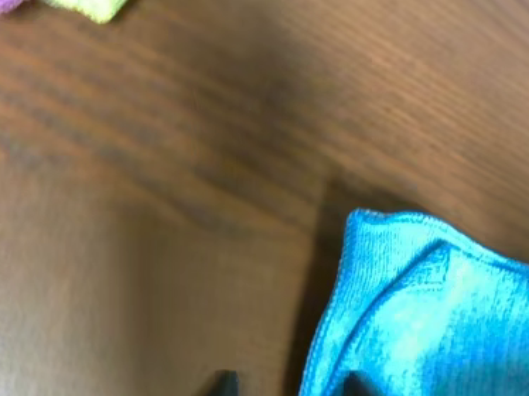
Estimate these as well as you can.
Is the blue cloth at x=449, y=318 closer to the image's right edge than to its left edge? Yes
Which way, right or left, should you tell someone standing behind the camera and facing the same way to turn so the blue cloth at x=449, y=318 is straight ahead? Right
